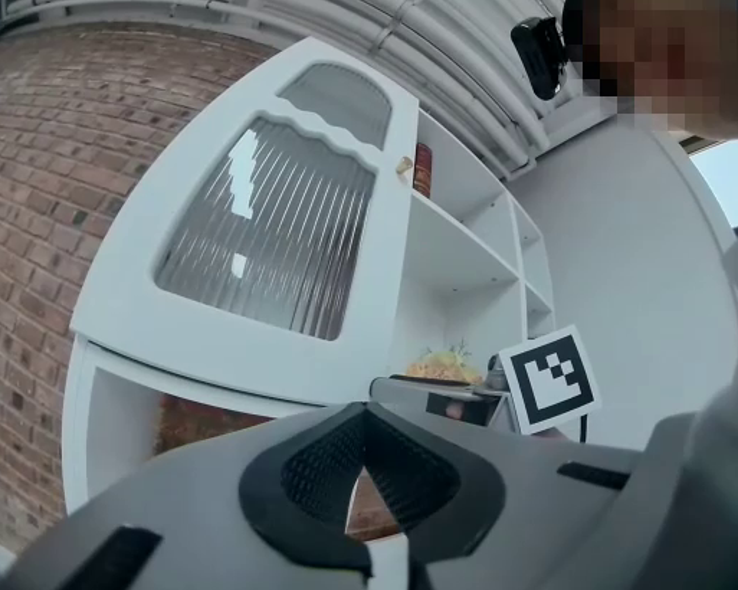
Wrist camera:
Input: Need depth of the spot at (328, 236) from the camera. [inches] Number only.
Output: 9.0
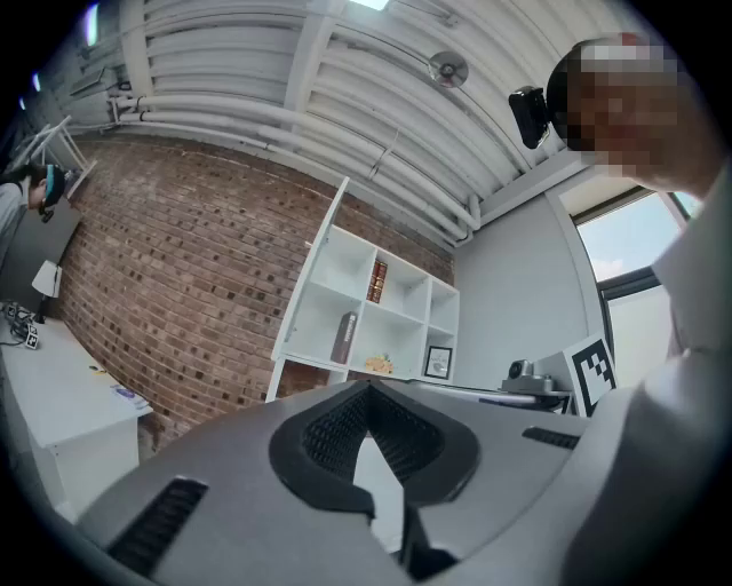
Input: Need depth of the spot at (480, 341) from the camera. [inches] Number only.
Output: 46.5
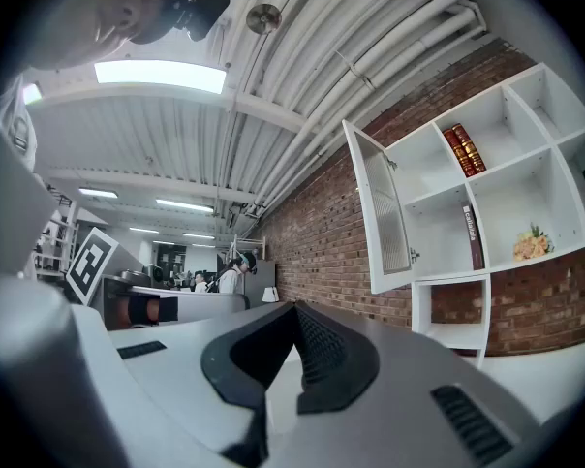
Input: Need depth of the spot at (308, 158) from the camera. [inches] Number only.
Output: 61.9
